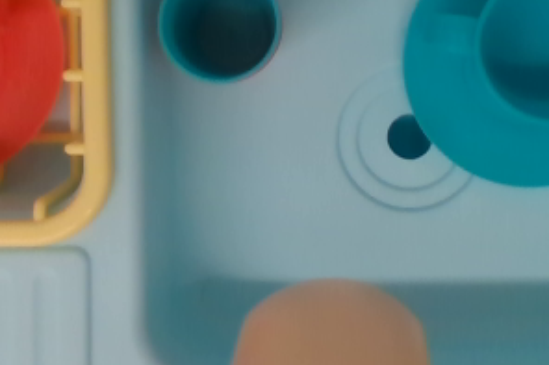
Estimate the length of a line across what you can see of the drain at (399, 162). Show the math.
Real size ≈ 5.4 cm
Edge pixels: (354, 94), (429, 206)
Apparent size = √((429 - 354)² + (206 - 94)²) = 135 px
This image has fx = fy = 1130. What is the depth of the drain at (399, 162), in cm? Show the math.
Distance from the camera = focal length · real size / apparent size = 1130 · 5.4 / 135 = 45.2 cm
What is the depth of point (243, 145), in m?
0.451
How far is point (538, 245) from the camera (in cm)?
45.4
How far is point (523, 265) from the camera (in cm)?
45.4
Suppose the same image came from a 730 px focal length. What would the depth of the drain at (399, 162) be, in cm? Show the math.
Distance from the camera = focal length · real size / apparent size = 730 · 5.4 / 135 = 29.2 cm
